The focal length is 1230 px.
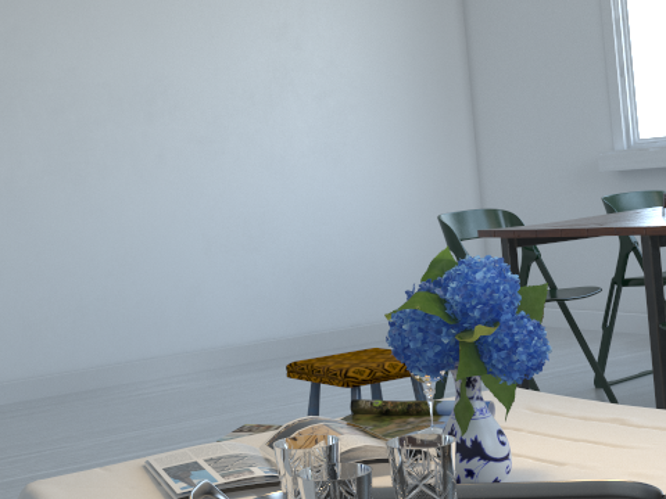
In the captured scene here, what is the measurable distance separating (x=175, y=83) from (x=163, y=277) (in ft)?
4.29

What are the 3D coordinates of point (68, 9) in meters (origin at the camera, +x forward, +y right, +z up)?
(7.76, -1.70, 1.55)

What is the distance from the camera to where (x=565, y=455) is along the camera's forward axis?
2.09 meters

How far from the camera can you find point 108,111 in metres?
7.91

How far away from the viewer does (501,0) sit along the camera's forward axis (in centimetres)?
915

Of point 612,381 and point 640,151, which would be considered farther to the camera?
point 640,151

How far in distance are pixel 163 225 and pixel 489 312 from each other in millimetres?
6482

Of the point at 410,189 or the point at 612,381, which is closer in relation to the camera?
the point at 612,381

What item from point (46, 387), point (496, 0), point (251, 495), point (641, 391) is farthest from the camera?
point (496, 0)

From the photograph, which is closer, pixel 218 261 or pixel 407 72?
pixel 218 261

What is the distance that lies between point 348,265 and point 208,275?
3.74 ft

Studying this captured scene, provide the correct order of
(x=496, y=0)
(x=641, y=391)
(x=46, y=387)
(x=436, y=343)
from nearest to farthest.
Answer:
(x=436, y=343)
(x=641, y=391)
(x=46, y=387)
(x=496, y=0)

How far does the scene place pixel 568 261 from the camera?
8.89m

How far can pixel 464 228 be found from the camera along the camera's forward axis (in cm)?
601

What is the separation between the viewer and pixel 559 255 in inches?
352

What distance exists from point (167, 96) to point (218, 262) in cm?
118

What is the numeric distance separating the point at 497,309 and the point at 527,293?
0.09 meters

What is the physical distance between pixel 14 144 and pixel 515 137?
146 inches

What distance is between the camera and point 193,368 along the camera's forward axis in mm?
8221

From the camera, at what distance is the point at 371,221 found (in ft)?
29.7

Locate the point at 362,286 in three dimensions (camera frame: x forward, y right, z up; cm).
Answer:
(900, 21, -26)

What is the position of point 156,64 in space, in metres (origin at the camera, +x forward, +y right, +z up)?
(8.09, -1.18, 1.24)

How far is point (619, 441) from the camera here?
2160 millimetres
